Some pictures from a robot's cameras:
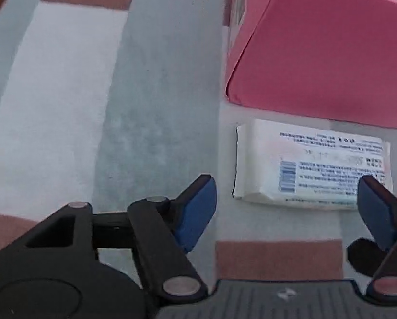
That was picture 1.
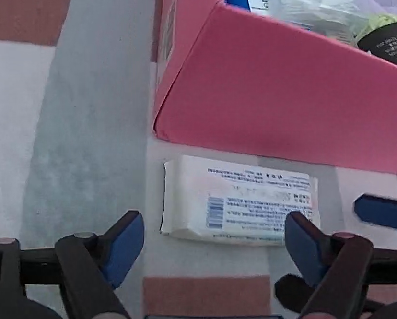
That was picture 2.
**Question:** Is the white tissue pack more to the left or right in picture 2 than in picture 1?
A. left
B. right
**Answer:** A. left

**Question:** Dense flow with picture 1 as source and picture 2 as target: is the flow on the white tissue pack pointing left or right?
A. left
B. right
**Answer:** A. left

